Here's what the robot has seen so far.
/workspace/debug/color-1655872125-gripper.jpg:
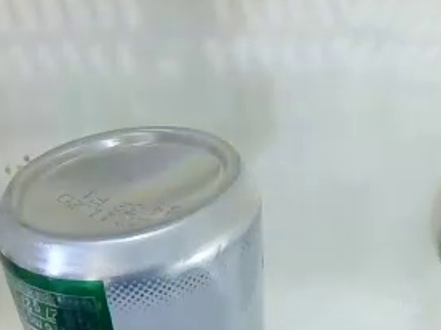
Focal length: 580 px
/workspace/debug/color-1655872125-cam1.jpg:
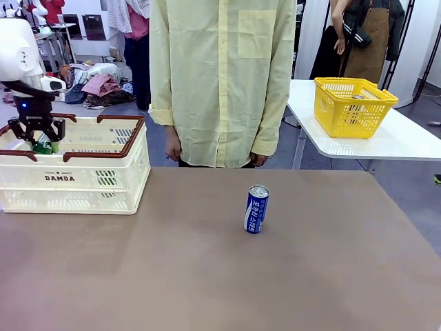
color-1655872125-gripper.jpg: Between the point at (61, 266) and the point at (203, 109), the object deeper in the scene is the point at (203, 109).
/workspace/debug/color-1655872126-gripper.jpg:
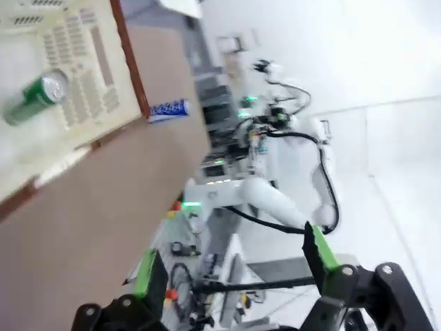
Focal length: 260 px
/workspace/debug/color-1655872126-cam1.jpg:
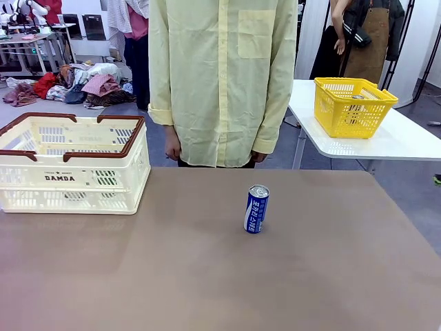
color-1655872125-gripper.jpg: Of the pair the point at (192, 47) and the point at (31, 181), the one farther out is the point at (192, 47).
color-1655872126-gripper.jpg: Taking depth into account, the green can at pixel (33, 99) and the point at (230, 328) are 1.32 meters apart.
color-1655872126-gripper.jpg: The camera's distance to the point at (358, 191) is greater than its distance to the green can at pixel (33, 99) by 3.80 meters.
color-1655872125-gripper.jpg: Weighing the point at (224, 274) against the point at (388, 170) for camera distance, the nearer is the point at (224, 274).
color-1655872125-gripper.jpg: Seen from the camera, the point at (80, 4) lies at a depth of 0.24 meters.
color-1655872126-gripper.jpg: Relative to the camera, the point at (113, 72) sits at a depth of 0.37 meters.
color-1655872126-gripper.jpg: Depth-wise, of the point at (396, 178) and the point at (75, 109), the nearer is the point at (75, 109).
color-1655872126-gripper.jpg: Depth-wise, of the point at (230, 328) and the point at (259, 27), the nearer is the point at (230, 328).
